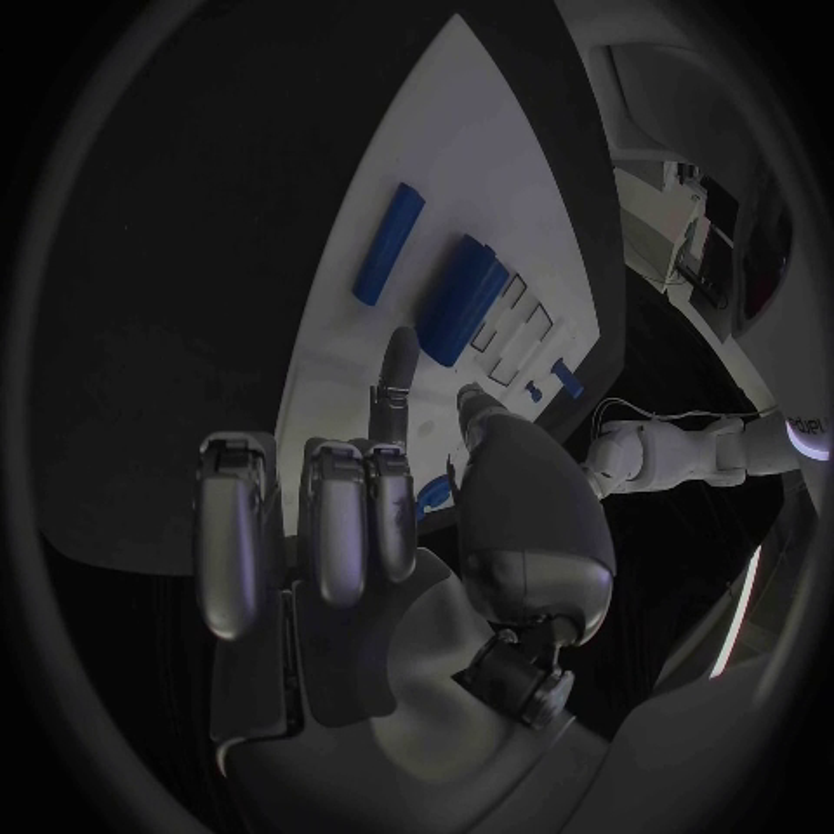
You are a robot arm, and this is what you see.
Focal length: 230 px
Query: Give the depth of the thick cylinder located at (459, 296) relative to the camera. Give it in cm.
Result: 11.8 centimetres
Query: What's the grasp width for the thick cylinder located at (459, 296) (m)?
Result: 0.033 metres
